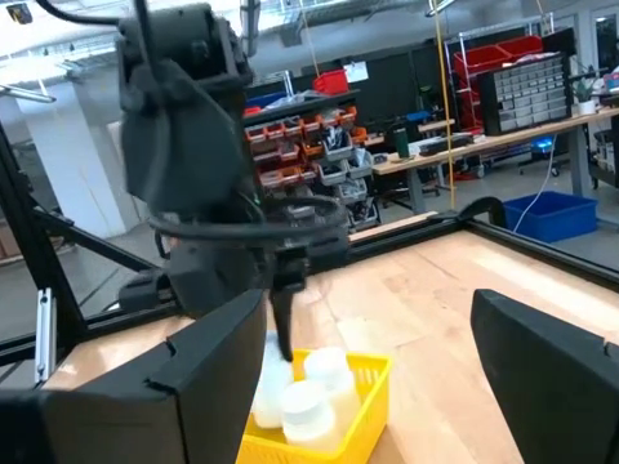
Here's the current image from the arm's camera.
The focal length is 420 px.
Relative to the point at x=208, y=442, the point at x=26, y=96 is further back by 416 cm.
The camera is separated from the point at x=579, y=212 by 244 cm.
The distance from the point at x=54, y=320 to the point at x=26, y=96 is 458 cm.
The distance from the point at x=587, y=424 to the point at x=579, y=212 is 286 cm.
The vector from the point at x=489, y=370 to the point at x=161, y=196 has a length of 19 cm.
